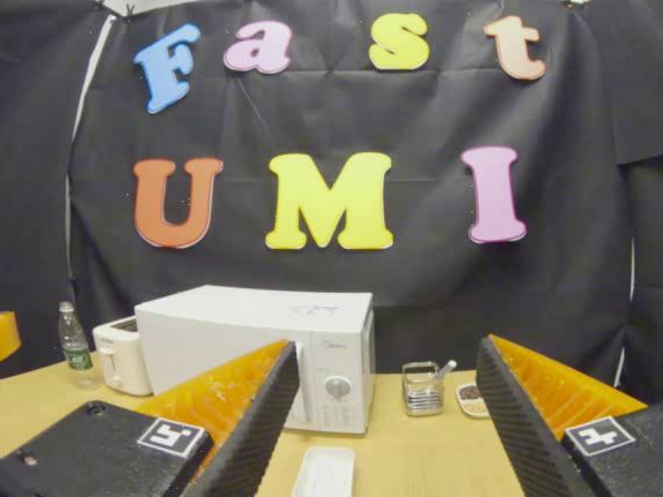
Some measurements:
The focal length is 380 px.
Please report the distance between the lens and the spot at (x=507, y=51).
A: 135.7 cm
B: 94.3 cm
B
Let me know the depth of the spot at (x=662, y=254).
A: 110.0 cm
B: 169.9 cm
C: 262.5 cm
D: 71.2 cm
D
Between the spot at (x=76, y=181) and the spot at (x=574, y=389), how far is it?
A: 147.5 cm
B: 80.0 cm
A
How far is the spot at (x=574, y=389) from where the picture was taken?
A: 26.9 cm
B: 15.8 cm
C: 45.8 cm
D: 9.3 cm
D
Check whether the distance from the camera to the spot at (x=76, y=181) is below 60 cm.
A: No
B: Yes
A
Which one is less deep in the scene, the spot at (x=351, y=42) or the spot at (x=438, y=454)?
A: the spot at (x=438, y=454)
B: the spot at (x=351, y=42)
A
